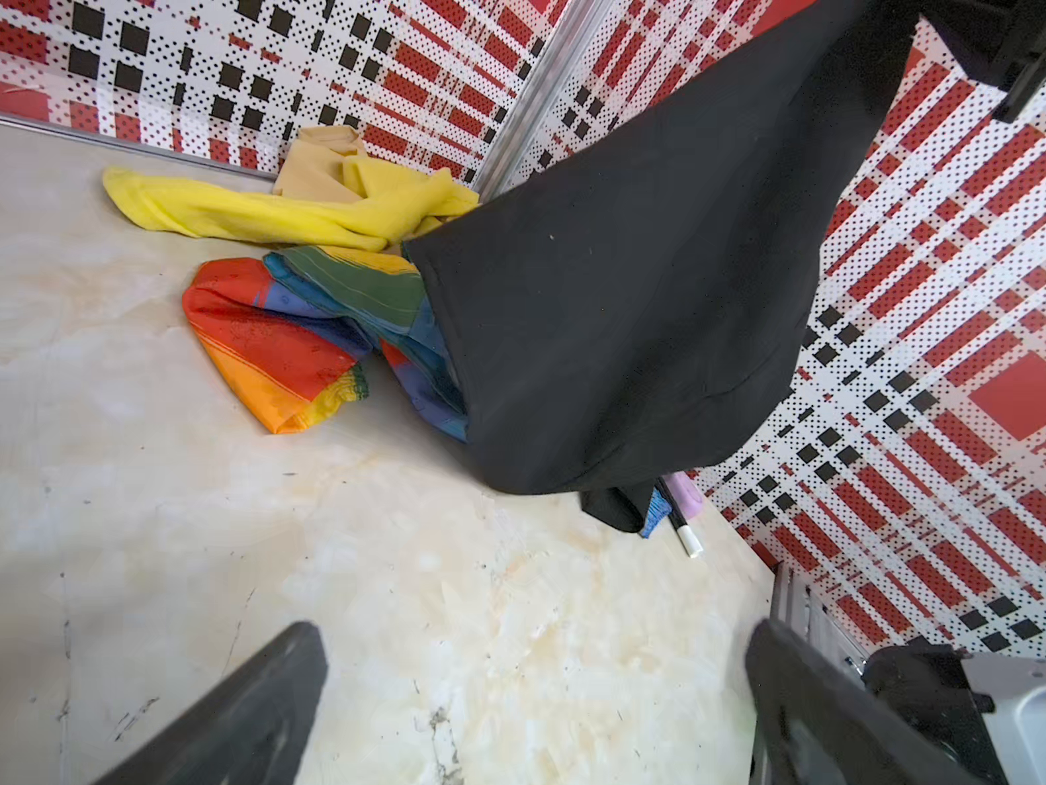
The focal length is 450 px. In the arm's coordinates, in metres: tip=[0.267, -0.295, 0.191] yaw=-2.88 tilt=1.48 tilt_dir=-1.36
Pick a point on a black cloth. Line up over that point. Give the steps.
Black cloth: pixel (594, 337)
Where the gripper would land: below the image
Gap right in the image ~ 0.064 m
Gap up in the image ~ 0.234 m
Image right, in the arm's axes = (cos(yaw), sin(yaw)) = (cos(-2.88), sin(-2.88)) = (-0.966, -0.259)
Image up, in the arm's axes = (-sin(yaw), cos(yaw)) = (0.259, -0.966)
Move = gap right * image right + gap up * image up = 0.064 * (-0.966, -0.259) + 0.234 * (0.259, -0.966) = (-0.001, -0.243) m
Goal = tip + move = (0.267, -0.295) + (-0.001, -0.243) = (0.266, -0.538) m
Distance to move = sqrt((-0.001)**2 + (-0.243)**2) = 0.243 m
Lined up before moving (within 0.02 m)? 0.243 >= 0.02, so no
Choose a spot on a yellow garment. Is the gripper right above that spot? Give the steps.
Yellow garment: pixel (192, 208)
Where the gripper would land: below the image
Gap right in the image ~ -0.232 m
Gap up in the image ~ 0.317 m
Image right, in the arm's axes = (cos(yaw), sin(yaw)) = (cos(-2.88), sin(-2.88)) = (-0.966, -0.259)
Image up, in the arm's axes = (-sin(yaw), cos(yaw)) = (0.259, -0.966)
Move = gap right * image right + gap up * image up = -0.232 * (-0.966, -0.259) + 0.317 * (0.259, -0.966) = (0.306, -0.246) m
Goal = tip + move = (0.267, -0.295) + (0.306, -0.246) = (0.573, -0.541) m
Distance to move = sqrt(0.306**2 + (-0.246)**2) = 0.393 m
Lined up (within 0.02 m)? 0.393 >= 0.02, so no
